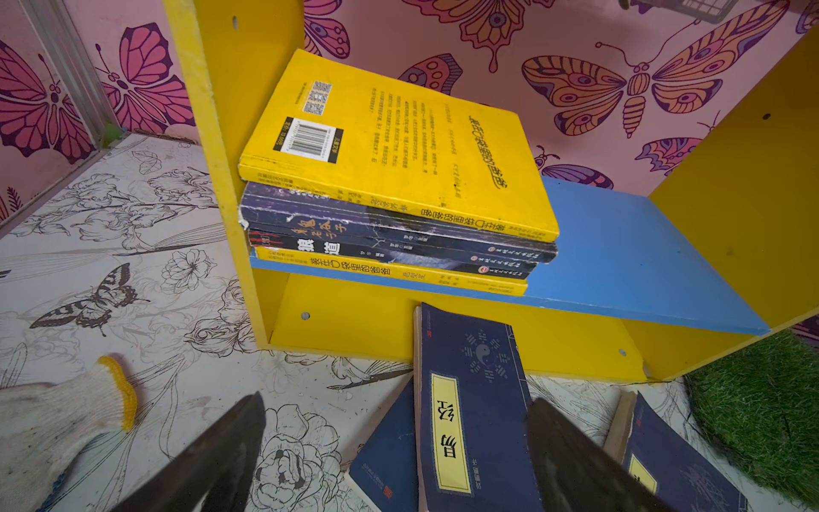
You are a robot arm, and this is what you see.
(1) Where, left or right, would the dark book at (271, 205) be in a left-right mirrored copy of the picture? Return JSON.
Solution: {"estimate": "right"}
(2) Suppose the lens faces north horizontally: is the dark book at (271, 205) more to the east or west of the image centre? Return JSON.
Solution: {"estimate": "west"}
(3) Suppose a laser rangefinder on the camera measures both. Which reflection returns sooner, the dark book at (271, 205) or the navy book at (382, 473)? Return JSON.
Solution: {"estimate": "the dark book"}
